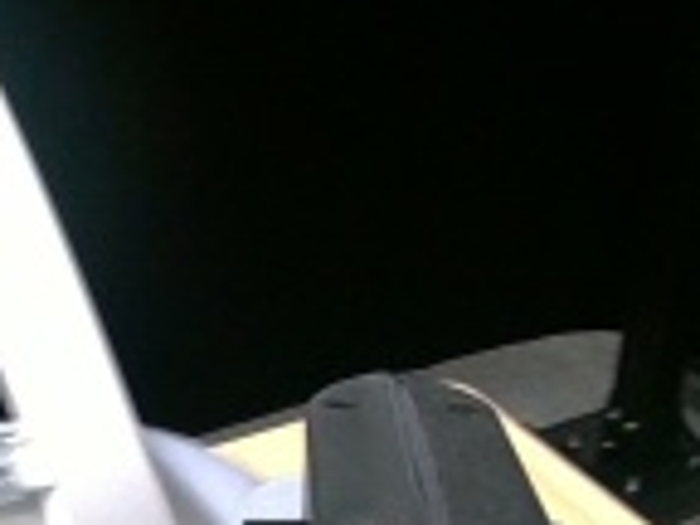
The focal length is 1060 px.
- Which is further into the scene, the surface at (x=148, y=7) or the surface at (x=289, y=221)?
- Comparing how far the surface at (x=148, y=7) and the surface at (x=289, y=221) are from the camera, the farther is the surface at (x=289, y=221).
- Depth check: which is nearer the camera, the surface at (x=104, y=70) or the surface at (x=342, y=172)?
- Between the surface at (x=342, y=172) and the surface at (x=104, y=70), the nearer to the camera turns out to be the surface at (x=104, y=70).
- 3m: is the surface at (x=522, y=269) farther than that from the camera?
- No.
